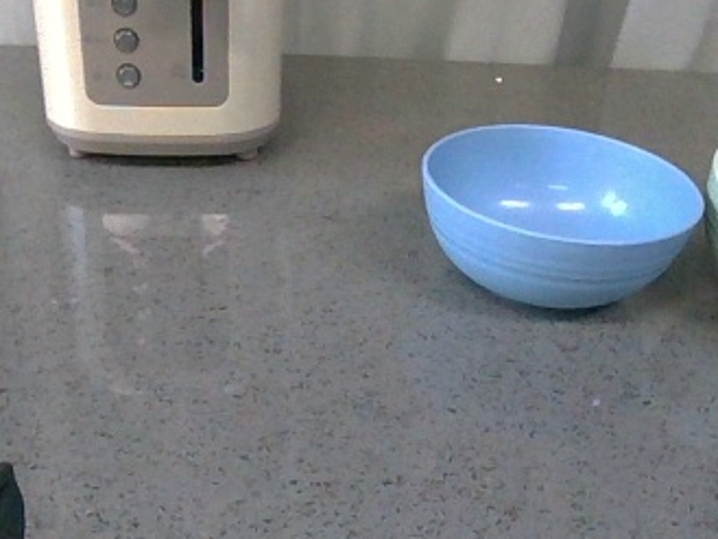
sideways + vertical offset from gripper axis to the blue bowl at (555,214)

5.4 in to the right and 5.0 in down

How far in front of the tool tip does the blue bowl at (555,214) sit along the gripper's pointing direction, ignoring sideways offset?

14.6 in

